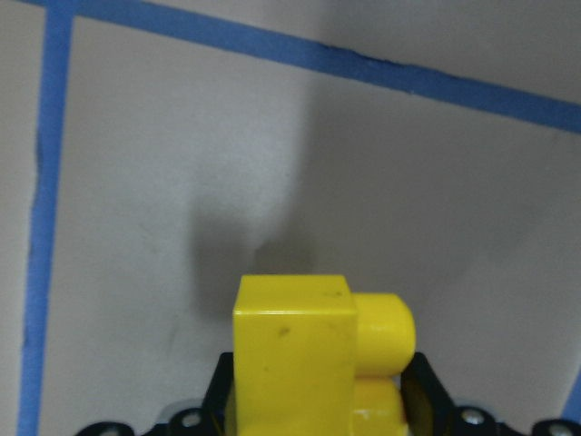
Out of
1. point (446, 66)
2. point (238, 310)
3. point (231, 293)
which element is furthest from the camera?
point (231, 293)

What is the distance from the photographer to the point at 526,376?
0.609 ft

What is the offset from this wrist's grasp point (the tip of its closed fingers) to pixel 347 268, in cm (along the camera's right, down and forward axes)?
(1.0, -3.7, 1.4)

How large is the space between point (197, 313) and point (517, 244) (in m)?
0.136

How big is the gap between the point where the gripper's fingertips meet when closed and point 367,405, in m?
0.027

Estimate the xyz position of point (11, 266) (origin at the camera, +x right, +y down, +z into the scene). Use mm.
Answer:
(-117, 19, 174)

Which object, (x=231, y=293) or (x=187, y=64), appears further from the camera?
(x=231, y=293)

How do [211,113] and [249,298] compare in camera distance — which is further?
[211,113]

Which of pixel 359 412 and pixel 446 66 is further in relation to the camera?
pixel 446 66

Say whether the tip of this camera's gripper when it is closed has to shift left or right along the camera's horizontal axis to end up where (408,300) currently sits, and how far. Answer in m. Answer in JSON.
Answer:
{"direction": "right", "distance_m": 0.036}

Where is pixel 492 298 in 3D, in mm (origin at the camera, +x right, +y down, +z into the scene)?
(84, 33, 177)

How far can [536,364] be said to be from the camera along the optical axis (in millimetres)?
184

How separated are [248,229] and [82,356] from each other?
9.4 centimetres

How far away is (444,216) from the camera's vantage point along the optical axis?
16.9 cm

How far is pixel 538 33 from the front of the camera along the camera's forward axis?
0.153m

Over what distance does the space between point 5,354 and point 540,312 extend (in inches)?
9.12

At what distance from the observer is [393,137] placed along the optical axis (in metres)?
0.162

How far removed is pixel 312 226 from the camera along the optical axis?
17.0cm

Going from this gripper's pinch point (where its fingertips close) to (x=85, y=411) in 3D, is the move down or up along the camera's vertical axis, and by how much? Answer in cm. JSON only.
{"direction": "down", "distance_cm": 2.9}

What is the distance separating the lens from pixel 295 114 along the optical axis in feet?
0.525

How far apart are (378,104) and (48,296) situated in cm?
15.6

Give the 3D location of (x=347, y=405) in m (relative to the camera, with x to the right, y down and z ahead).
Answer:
(0.017, 0.057, 0.128)

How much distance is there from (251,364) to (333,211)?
7.0 centimetres

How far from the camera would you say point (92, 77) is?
157mm

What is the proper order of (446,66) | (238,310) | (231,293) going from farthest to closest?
(231,293), (446,66), (238,310)

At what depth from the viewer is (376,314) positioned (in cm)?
13.6

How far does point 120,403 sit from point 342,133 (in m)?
0.153
